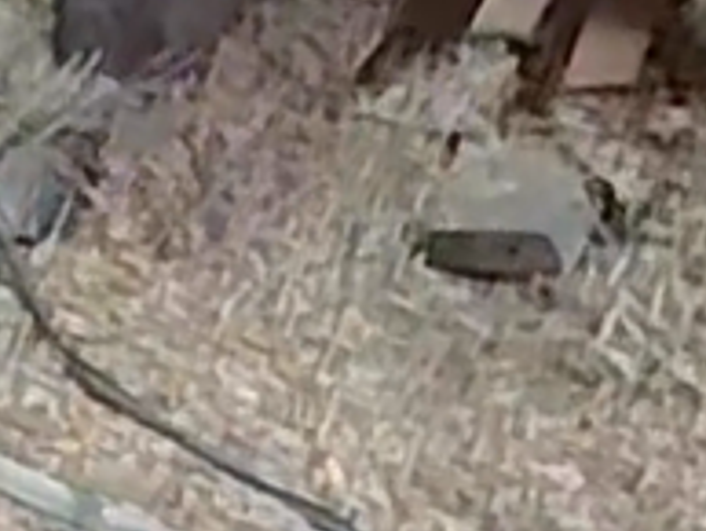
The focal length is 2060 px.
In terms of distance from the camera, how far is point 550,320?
1173 millimetres

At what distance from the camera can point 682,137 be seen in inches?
46.70

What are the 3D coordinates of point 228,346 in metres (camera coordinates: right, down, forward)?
(-0.071, 0.046, 1.187)

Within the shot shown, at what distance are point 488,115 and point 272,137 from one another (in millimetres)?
133

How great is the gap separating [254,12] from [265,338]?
10.47 inches

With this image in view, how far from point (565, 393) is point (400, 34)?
0.269m

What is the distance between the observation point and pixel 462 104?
1239 millimetres

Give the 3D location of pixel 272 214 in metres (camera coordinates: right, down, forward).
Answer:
(-0.048, -0.030, 1.227)

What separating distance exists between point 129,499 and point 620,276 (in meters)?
0.298

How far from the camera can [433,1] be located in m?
1.291

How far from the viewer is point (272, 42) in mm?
1328

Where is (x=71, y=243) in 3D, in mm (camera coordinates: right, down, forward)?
(-167, -13, 1220)

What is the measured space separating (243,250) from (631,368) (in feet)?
0.754

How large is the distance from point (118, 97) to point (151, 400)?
0.235 meters

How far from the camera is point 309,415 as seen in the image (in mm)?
1167

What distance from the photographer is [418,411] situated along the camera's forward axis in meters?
1.169

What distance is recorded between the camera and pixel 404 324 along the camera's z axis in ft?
3.896

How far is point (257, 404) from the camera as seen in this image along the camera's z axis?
1169 mm
